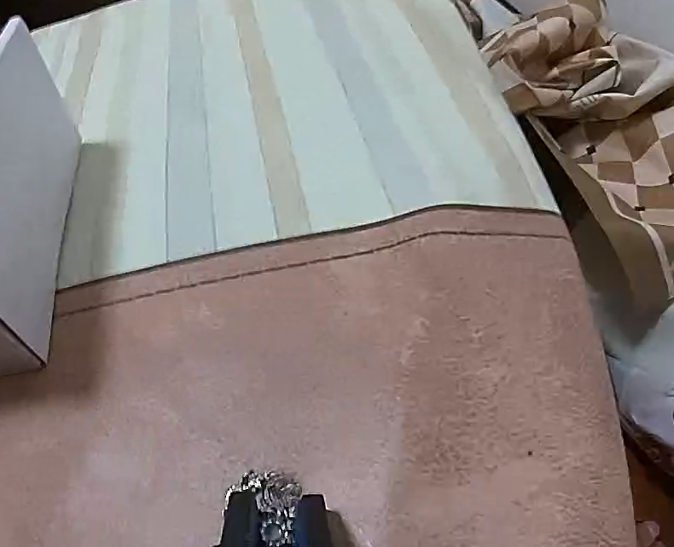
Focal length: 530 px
### Checking: how far is the spot at pixel [252, 525] from my camera right now? Report lengths in centimeters. Just the number.
10.1

### What's the depth of the spot at pixel [673, 416] in this frame? Report lengths in centimeters. Just the number.
45.3

### the spot at pixel [408, 154] or the spot at pixel [305, 259] nearer to camera
spot at pixel [305, 259]

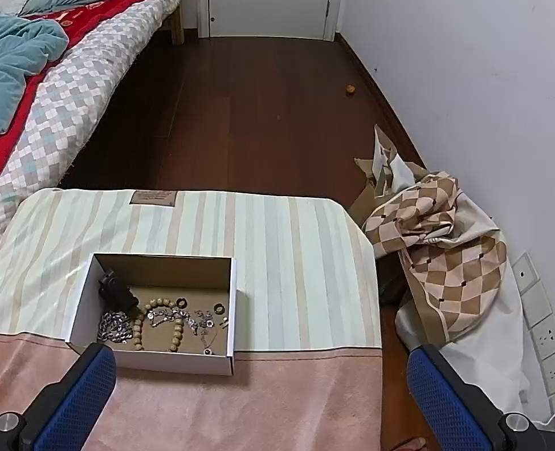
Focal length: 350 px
### Checking: how far is the spot at pixel [346, 438] from my camera right now? Report lengths in centimeters. Just the number.
33.7

### What's the depth of the spot at pixel [252, 445] in this frame? Report lengths in centimeters. Just the number.
32.5

### the spot at pixel [223, 338] or the spot at pixel [517, 384] nearer to camera
spot at pixel [223, 338]

